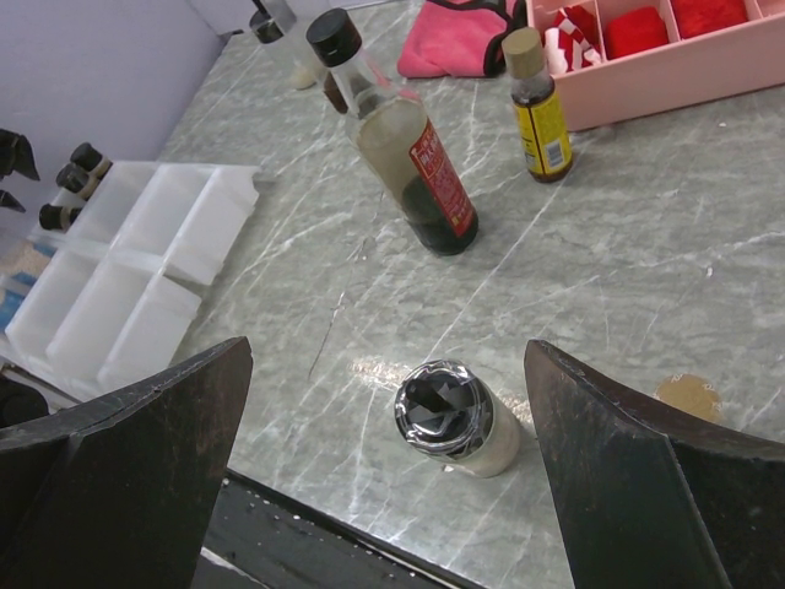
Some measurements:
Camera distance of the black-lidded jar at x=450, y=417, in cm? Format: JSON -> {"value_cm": 30.2}
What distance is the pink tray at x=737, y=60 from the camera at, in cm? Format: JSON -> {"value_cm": 40.4}
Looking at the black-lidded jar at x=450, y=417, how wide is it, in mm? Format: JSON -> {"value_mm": 57}
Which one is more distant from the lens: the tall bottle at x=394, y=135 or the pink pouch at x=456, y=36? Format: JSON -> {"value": "pink pouch"}
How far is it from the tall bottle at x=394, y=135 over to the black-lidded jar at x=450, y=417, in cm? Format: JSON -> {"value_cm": 20.7}
